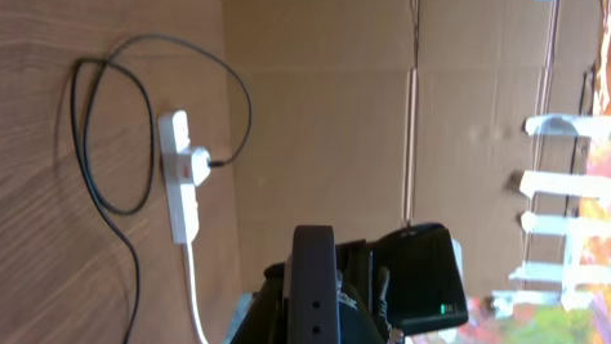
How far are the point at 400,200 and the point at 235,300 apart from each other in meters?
0.487

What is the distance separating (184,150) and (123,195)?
14.1 cm

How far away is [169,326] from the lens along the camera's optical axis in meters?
0.657

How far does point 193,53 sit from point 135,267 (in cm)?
39.6

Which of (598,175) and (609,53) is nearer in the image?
(609,53)

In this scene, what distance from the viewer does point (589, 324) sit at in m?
1.136

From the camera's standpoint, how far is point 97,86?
452 mm

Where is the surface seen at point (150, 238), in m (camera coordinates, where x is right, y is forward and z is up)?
(-0.214, 0.586, -0.092)

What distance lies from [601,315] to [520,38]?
2.589ft

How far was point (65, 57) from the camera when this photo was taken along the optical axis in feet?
1.313

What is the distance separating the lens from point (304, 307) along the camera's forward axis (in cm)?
6.9

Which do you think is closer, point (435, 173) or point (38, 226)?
point (38, 226)

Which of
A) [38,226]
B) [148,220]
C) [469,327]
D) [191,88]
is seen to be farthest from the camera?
[469,327]

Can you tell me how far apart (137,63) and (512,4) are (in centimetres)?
79.5

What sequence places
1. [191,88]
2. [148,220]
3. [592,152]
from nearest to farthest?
[148,220]
[191,88]
[592,152]

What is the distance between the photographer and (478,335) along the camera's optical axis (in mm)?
1168

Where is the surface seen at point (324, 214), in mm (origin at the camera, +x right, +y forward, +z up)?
(48, 1073, -107)

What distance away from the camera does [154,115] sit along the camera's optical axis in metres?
0.595

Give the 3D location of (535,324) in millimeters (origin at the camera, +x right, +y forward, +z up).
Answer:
(632, 1147, -417)

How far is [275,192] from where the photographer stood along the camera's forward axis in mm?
1063

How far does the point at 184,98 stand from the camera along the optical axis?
2.342 ft

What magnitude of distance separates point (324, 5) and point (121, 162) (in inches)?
23.90
